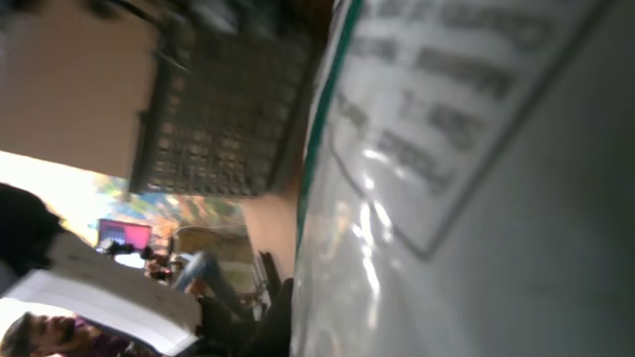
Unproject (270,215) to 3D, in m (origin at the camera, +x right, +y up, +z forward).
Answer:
(-0.102, -0.080, 0.713)

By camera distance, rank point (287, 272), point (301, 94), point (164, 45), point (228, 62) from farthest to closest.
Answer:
point (301, 94), point (287, 272), point (228, 62), point (164, 45)

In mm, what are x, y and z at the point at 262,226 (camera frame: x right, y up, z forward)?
(-125, -109, 748)

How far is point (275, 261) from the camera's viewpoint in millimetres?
637

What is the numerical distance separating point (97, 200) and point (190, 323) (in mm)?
2633

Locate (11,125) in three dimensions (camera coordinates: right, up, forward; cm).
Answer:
(-71.7, 12.5, 75.8)

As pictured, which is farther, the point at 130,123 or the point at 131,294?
the point at 130,123

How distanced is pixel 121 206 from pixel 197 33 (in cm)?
257.2

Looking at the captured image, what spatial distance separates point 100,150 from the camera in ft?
2.770

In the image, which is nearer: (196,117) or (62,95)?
(196,117)

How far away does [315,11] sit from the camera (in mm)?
701

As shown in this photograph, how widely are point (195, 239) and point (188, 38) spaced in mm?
2261

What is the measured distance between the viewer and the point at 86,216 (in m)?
2.510

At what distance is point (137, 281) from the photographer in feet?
1.256

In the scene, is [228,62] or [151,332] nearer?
[151,332]

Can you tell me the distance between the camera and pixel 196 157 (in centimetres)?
57.3

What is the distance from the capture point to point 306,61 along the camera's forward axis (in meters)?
0.596

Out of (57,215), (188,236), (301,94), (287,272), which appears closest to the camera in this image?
(57,215)

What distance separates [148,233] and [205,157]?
2.331 meters

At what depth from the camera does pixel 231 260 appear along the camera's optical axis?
2514 millimetres

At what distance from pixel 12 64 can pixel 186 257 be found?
1.756 metres

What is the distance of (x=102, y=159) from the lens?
84.9 centimetres

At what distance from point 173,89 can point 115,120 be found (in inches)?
17.77
